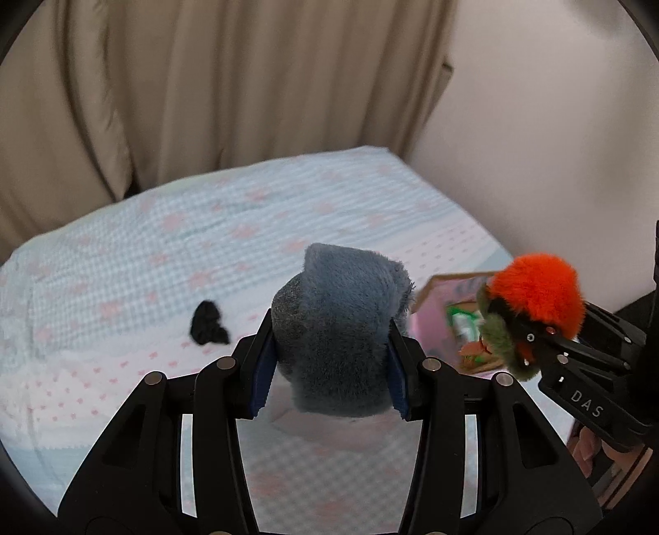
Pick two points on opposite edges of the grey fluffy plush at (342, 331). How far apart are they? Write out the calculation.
Physical span ≈ 4.9 cm
Edges: (272, 319), (388, 340)
Span in pixels = √((388 - 272)² + (340 - 319)²) = 118 px
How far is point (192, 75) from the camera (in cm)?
40.7
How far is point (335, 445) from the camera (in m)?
0.287
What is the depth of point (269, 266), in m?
0.467
